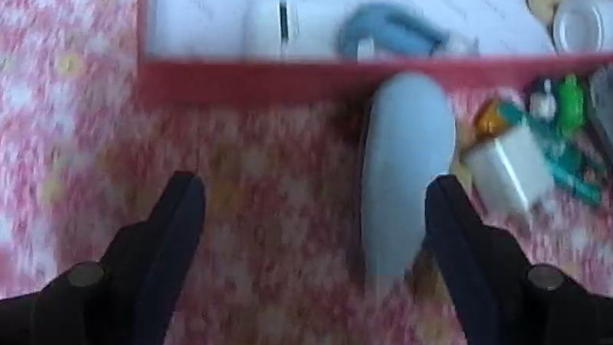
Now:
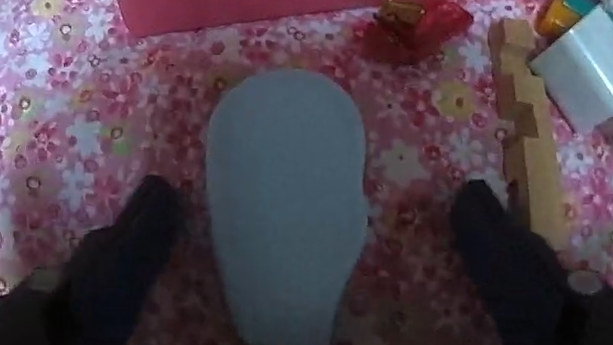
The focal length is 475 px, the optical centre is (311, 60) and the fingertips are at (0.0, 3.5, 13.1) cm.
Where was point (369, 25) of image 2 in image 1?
[340, 118]
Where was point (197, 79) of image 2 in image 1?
[203, 151]
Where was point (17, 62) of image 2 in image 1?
[45, 116]
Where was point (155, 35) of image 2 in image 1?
[166, 108]
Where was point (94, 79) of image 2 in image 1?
[116, 141]
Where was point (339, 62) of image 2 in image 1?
[315, 146]
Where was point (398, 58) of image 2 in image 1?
[360, 147]
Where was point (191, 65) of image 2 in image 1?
[198, 138]
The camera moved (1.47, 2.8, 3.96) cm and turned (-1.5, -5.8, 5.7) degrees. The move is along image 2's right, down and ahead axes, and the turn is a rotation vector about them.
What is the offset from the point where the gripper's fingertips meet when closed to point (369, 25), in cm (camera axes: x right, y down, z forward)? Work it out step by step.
Match in image 1: (340, 118)
Lens distortion: small
Corrected for the turn = (340, 118) rotated by (1.5, 5.8, -5.7) degrees = (394, 100)
Shift in y = 100 − 25 = 75 px
Pixels from centre = 100 − 60 = 40 px
Depth = (focal length × move down − pixels from centre × move ahead) ÷ shift = (475 × 2.8 − 40 × 3.96) ÷ 75 = (1330 − 158.4) ÷ 75 = 1171.6 ÷ 75 = 15.6 cm
Right of the camera = (x − centre x) × depth ÷ focal length = (369 − 311) × 15.6 ÷ 475 = 1.9 cm
Down from the camera = (y − centre y) × depth ÷ focal length = (25 − 60) × 15.6 ÷ 475 = -1.1 cm
From the fingertips = (right, down, depth) − fingertips = (1.9, -1.1, 15.6) − (0.0, 3.5, 13.1) = (1.9, -4.6, 2.5) cm
Is that point where the fingertips would close? no
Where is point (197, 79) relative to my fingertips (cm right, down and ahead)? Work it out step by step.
Match in image 1: (203, 151)
Lens distortion: small
Corrected for the turn = (203, 151) rotated by (1.5, 5.8, -5.7) degrees = (262, 144)
Shift in x = 262 − 197 = 65 px
Pixels from centre = 262 − 311 = -49 px
Depth = (focal length × move right − pixels from centre × move ahead) ÷ shift = (475 × 1.47 − (-49) × 3.96) ÷ 65 = (698.25 − (-194.04)) ÷ 65 = 892.29 ÷ 65 = 13.7 cm
Right of the camera = (x − centre x) × depth ÷ focal length = (197 − 311) × 13.7 ÷ 475 = -3.3 cm
Down from the camera = (y − centre y) × depth ÷ focal length = (79 − 60) × 13.7 ÷ 475 = 0.5 cm
From the fingertips = (right, down, depth) − fingertips = (-3.3, 0.5, 13.7) − (0.0, 3.5, 13.1) = (-3.3, -3.0, 0.6) cm
Is that point where the fingertips would close? no
